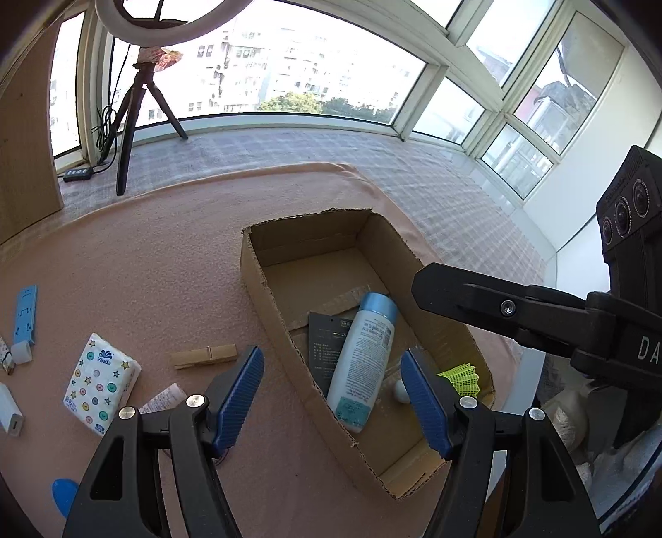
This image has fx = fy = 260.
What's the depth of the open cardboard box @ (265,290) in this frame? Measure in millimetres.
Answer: The open cardboard box @ (265,290) sits about 187 millimetres away.
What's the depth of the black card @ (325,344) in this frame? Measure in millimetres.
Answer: The black card @ (325,344) sits about 242 millimetres away.
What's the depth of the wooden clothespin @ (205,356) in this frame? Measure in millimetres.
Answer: The wooden clothespin @ (205,356) sits about 190 millimetres away.
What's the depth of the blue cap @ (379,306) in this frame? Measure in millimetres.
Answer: The blue cap @ (379,306) sits about 258 millimetres away.
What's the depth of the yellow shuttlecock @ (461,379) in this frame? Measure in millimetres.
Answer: The yellow shuttlecock @ (461,379) sits about 208 millimetres away.
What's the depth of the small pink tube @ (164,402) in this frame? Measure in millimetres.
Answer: The small pink tube @ (164,402) sits about 148 millimetres away.
